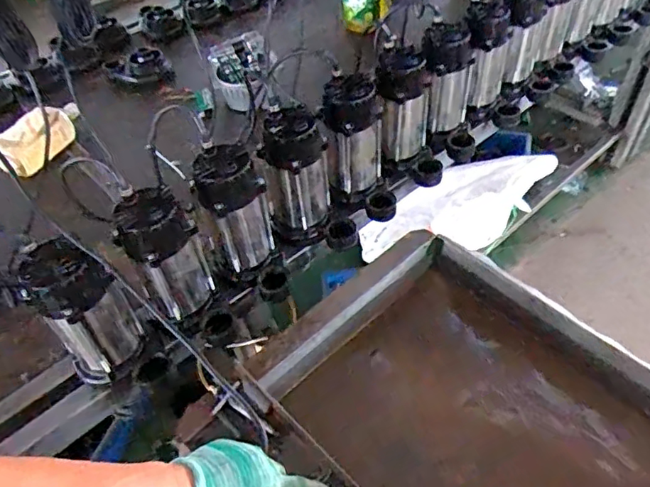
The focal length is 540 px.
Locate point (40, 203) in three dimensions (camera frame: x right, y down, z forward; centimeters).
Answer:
(-58.9, -8.3, 111.6)

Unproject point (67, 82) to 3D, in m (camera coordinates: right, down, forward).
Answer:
(-0.615, -0.385, 1.285)

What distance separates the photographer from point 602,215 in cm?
201.5

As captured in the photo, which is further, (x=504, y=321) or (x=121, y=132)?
(x=121, y=132)

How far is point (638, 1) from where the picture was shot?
56.90 inches

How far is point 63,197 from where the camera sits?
1129mm

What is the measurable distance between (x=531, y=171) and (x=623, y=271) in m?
0.710

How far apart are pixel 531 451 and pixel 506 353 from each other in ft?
0.524

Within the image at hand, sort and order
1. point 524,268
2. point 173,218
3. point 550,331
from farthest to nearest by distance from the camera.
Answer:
point 524,268 → point 550,331 → point 173,218

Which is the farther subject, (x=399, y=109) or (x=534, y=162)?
(x=534, y=162)

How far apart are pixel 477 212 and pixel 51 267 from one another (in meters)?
1.078

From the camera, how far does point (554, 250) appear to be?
194.0cm

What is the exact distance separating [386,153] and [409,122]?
0.235 feet

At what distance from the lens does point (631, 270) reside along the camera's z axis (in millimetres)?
1881

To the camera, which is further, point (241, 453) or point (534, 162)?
point (534, 162)

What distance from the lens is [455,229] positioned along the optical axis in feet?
4.812

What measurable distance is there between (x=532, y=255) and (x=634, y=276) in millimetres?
351

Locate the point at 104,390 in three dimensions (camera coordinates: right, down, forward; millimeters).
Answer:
(-319, 212, 780)

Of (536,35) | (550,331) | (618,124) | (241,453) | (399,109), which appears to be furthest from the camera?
(618,124)

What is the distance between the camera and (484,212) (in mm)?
1452

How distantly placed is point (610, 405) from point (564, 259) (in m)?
1.181

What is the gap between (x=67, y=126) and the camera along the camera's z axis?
1.165 meters

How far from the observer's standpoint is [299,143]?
32.33 inches
